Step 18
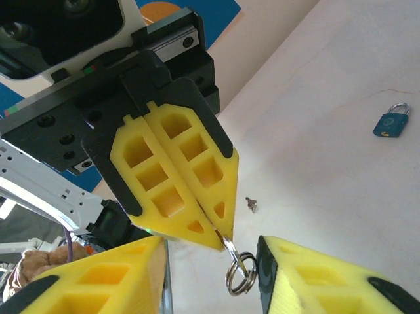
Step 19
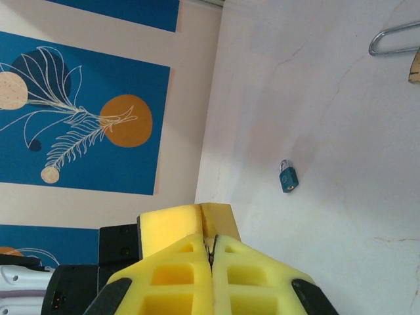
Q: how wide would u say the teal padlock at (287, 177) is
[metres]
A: 0.024
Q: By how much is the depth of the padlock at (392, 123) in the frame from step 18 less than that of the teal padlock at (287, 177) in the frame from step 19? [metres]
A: 0.059
